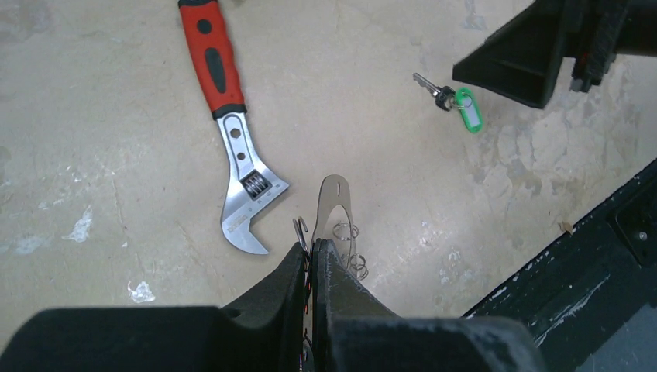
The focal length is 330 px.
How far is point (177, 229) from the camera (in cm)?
27.7
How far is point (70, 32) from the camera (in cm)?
27.5
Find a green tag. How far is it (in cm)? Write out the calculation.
Location: (469, 108)
Edges: (459, 89), (478, 131)
Apparent size = √((478 − 459)² + (131 − 89)²) = 46 px
Real size ≈ 4.9 cm
Distance from the camera = focal length × real size / apparent size = 330 × 4.9 / 46 = 35.2 cm
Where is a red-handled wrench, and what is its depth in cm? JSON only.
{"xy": [256, 186], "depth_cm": 28.2}
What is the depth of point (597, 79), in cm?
21.5
